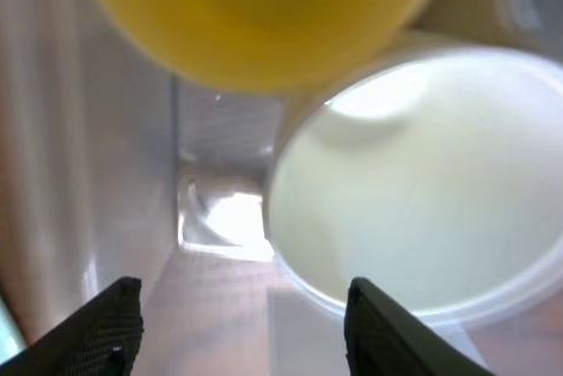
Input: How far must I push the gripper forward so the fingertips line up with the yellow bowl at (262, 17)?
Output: 0.098m.
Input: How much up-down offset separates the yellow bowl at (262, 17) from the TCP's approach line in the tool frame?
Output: Up: 0.055m.
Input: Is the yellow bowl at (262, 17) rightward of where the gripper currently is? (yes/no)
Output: Yes.
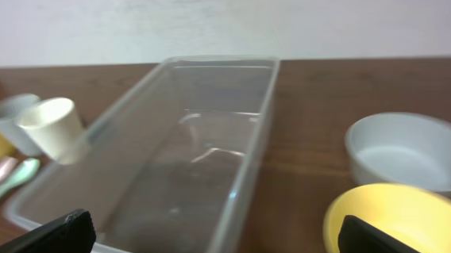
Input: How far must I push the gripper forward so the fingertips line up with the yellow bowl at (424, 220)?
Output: 0.107m.
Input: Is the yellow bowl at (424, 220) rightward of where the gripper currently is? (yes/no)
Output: Yes.
